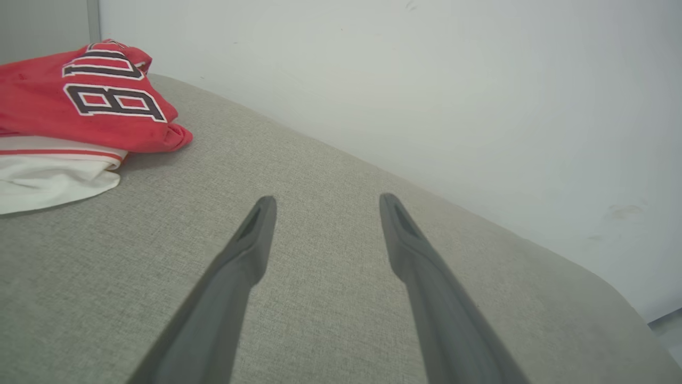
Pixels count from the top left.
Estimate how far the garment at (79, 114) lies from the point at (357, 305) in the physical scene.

292 millimetres

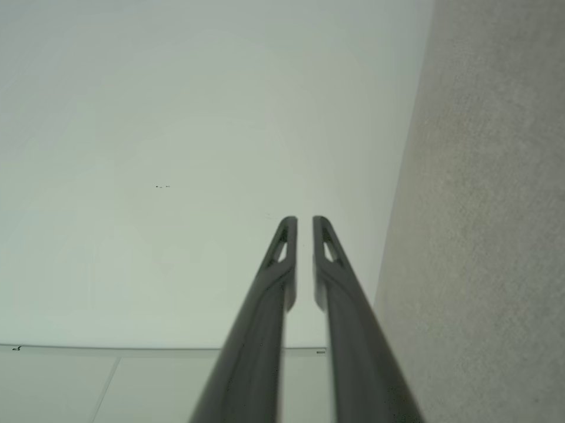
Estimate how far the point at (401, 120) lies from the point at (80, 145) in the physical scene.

646 millimetres

